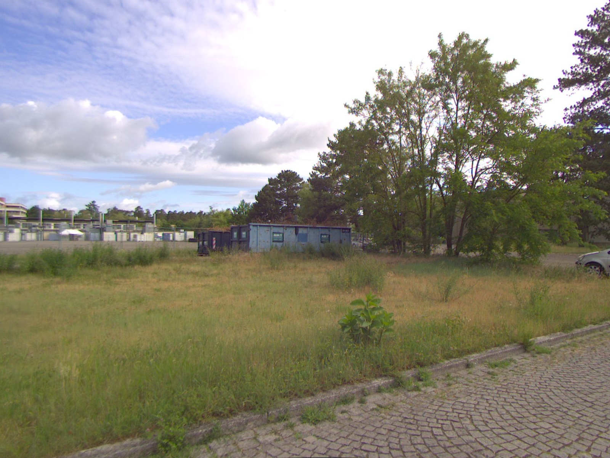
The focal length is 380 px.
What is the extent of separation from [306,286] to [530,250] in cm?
850

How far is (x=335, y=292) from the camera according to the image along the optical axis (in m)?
9.11

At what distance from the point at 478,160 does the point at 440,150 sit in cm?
378

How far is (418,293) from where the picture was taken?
9.09 meters

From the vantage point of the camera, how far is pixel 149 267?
1382 cm

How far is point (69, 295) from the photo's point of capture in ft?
28.4

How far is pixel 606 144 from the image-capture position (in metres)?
26.9

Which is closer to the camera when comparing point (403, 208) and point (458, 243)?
point (458, 243)

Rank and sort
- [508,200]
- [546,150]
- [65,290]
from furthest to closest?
[508,200] > [546,150] > [65,290]

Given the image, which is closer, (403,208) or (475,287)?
(475,287)

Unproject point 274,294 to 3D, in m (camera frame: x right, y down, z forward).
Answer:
(-0.73, 1.52, 9.17)

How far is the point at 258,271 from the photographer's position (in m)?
13.1

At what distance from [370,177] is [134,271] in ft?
34.4

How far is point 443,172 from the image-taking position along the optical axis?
15.1 meters

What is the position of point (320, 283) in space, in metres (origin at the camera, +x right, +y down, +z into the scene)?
(0.44, 1.47, 10.53)

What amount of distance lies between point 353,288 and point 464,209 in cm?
884

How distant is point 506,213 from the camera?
1308cm

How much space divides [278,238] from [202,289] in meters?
10.1

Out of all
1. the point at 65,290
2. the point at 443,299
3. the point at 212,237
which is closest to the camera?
the point at 443,299

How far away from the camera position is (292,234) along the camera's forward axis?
66.3 feet

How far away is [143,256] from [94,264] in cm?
161

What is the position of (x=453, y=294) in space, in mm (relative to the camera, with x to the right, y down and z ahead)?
(3542, 1501, 8760)

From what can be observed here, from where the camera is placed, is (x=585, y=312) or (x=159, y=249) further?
(x=159, y=249)
